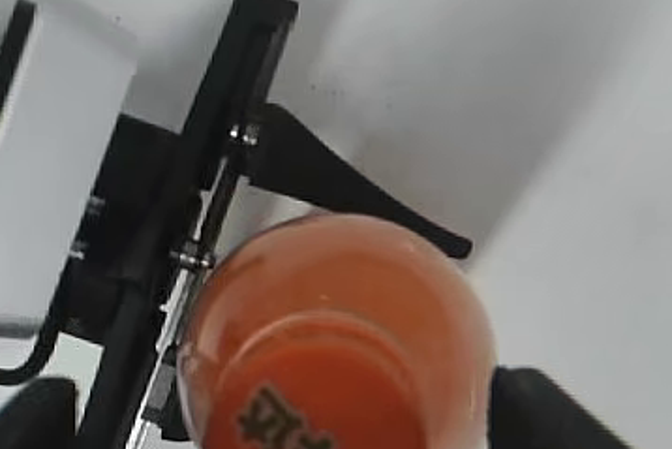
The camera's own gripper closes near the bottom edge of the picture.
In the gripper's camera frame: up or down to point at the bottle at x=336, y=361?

Up

